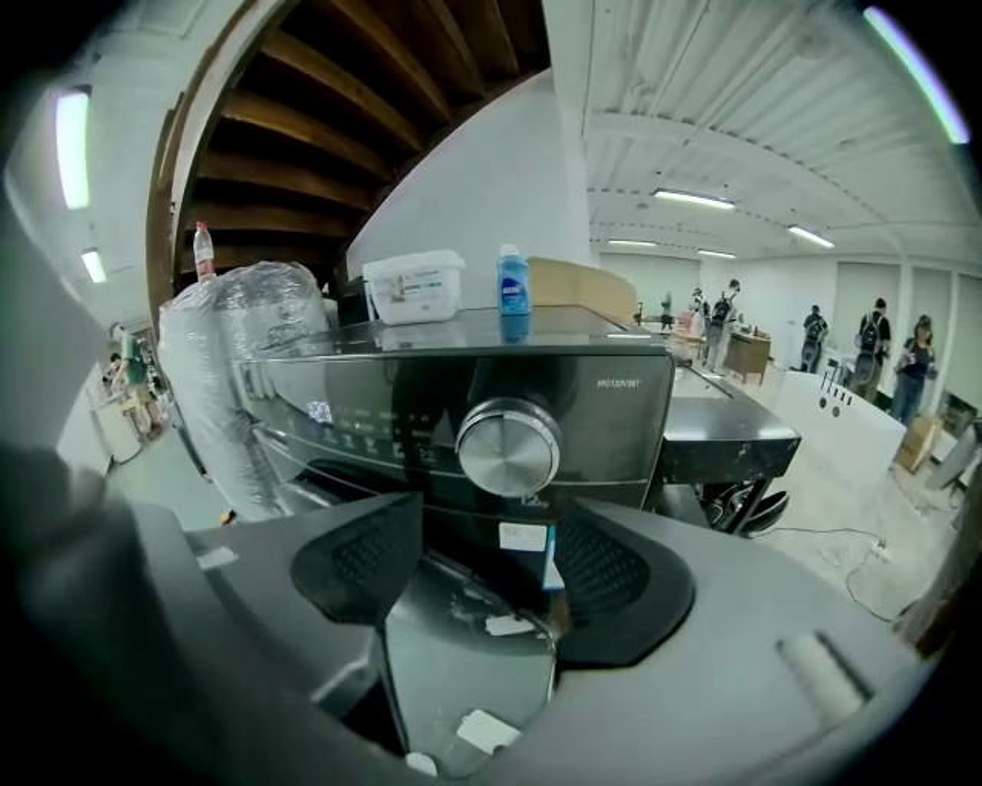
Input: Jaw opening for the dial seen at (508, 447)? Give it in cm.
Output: Somewhere near 5.9cm.
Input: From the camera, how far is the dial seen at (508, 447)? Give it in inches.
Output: It's 5.1in away.
